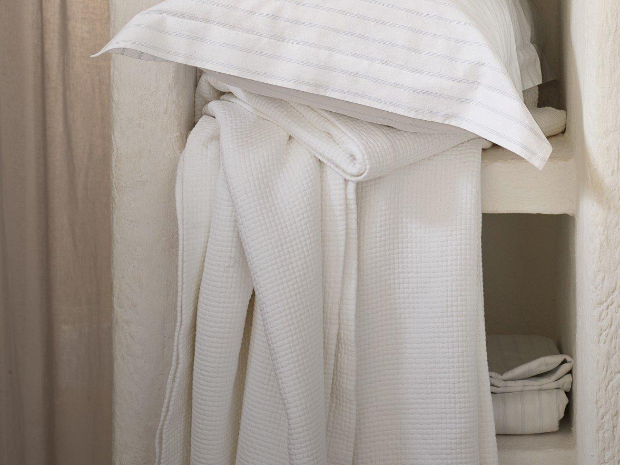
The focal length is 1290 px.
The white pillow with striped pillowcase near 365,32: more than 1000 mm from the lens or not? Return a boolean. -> true
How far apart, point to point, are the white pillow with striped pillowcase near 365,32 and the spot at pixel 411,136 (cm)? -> about 16 cm
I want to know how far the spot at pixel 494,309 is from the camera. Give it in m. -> about 2.13 m
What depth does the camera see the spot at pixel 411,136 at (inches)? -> about 63 in
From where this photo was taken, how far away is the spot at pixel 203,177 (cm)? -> about 163 cm
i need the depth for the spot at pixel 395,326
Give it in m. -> about 1.63 m
